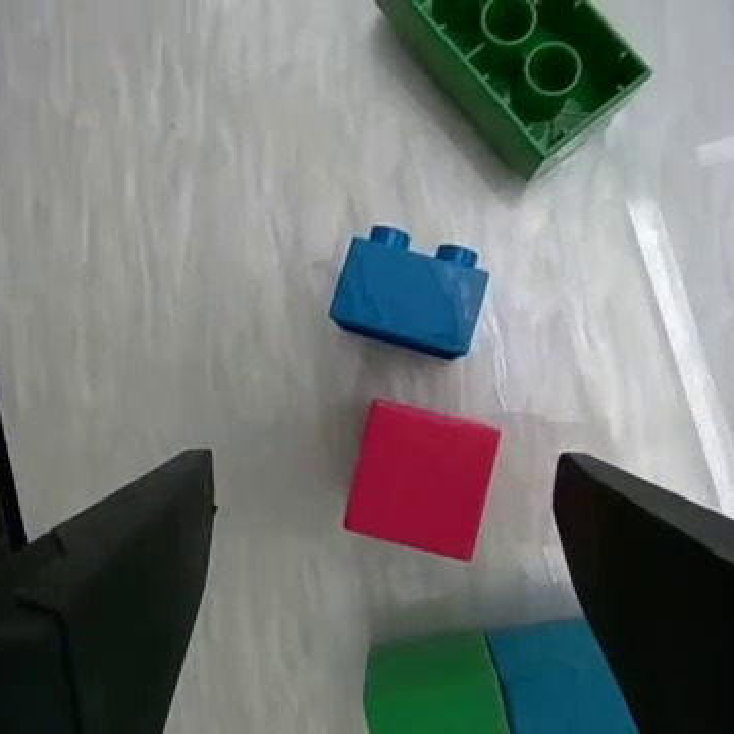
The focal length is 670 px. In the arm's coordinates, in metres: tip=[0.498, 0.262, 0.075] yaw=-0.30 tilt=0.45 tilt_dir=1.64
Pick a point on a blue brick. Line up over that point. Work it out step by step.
Blue brick: at (410, 290)
Where the gripper would land: (407, 464)
Offset right in the picture ≈ 0.001 m
Offset up in the picture ≈ 0.038 m
Picture right, in the arm's axes = (cos(yaw), sin(yaw)) = (cos(-0.30), sin(-0.30)) = (0.955, -0.296)
Picture up, in the arm's axes = (-sin(yaw), cos(yaw)) = (0.296, 0.955)
Move = offset right × picture right + offset up × picture up = 0.001 × (0.955, -0.296) + 0.038 × (0.296, 0.955) = (0.012, 0.036) m
New position = tip + move = (0.498, 0.262) + (0.012, 0.036) = (0.510, 0.298) m
Length of the move = √(0.012² + 0.036²) = 0.038 m
Lined up before moving (within 0.02 m)? 0.038 ≥ 0.02, so no
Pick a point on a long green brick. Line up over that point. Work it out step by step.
Long green brick: at (518, 68)
Where the gripper would land: (407, 464)
Offset right in the picture ≈ 0.026 m
Offset up in the picture ≈ 0.094 m
Picture right, in the arm's axes = (cos(yaw), sin(yaw)) = (cos(-0.30), sin(-0.30)) = (0.955, -0.296)
Picture up, in the arm's axes = (-sin(yaw), cos(yaw)) = (0.296, 0.955)
Move = offset right × picture right + offset up × picture up = 0.026 × (0.955, -0.296) + 0.094 × (0.296, 0.955) = (0.053, 0.082) m
New position = tip + move = (0.498, 0.262) + (0.053, 0.082) = (0.551, 0.344) m
Length of the move = √(0.053² + 0.082²) = 0.098 m
Lined up before moving (within 0.02 m)? 0.098 ≥ 0.02, so no
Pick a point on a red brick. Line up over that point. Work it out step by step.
Red brick: at (423, 480)
Where the gripper would land: (407, 464)
Offset right in the picture ≈ 0.003 m
Offset up in the picture ≈ -0.003 m
Picture right, in the arm's axes = (cos(yaw), sin(yaw)) = (cos(-0.30), sin(-0.30)) = (0.955, -0.296)
Picture up, in the arm's axes = (-sin(yaw), cos(yaw)) = (0.296, 0.955)
Move = offset right × picture right + offset up × picture up = 0.003 × (0.955, -0.296) + (-0.003) × (0.296, 0.955) = (0.002, -0.004) m
New position = tip + move = (0.498, 0.262) + (0.002, -0.004) = (0.500, 0.258) m
Length of the move = √(0.002² + (-0.004)²) = 0.004 m
Lined up before moving (within 0.02 m)? 0.004 < 0.02, so yes
